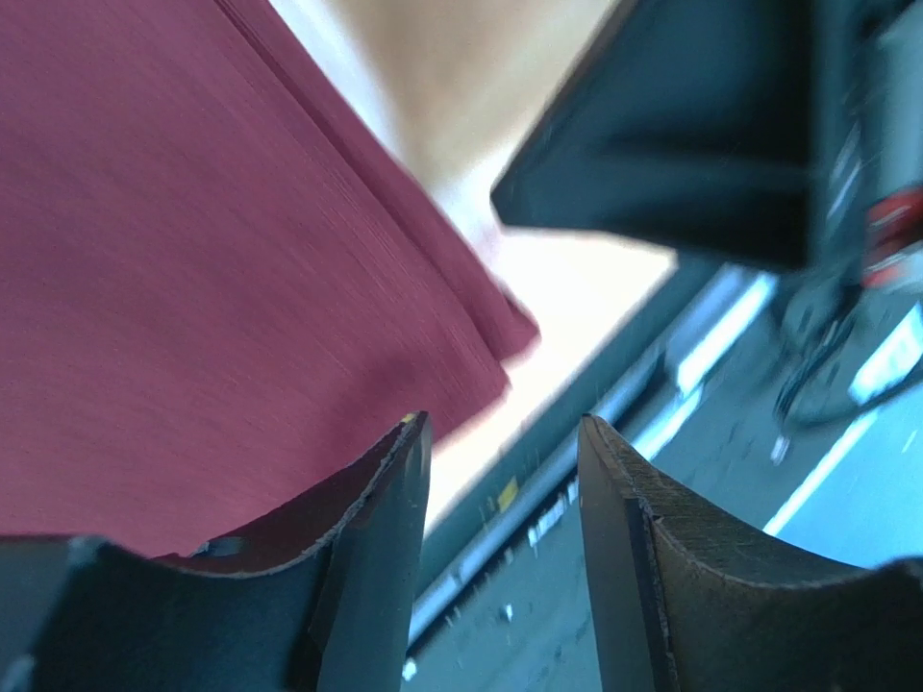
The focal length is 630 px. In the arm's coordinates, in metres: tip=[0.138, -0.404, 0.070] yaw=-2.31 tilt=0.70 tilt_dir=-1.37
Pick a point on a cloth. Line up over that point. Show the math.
Cloth: at (187, 291)
Going straight down, the gripper lands at: (420, 356)
Gap right in the image ≈ -0.063 m
Gap up in the image ≈ 0.028 m
Image right, in the arm's axes = (cos(yaw), sin(yaw)) = (cos(-2.31), sin(-2.31)) = (-0.674, -0.739)
Image up, in the arm's axes = (-sin(yaw), cos(yaw)) = (0.739, -0.674)
Move = gap right × image right + gap up × image up = -0.063 × (-0.674, -0.739) + 0.028 × (0.739, -0.674) = (0.063, 0.028) m
Goal = tip + move = (0.138, -0.404) + (0.063, 0.028) = (0.201, -0.376) m
Distance to move = √(0.063² + 0.028²) = 0.069 m
Already lined up (within 0.02 m)? 0.069 ≥ 0.02, so no
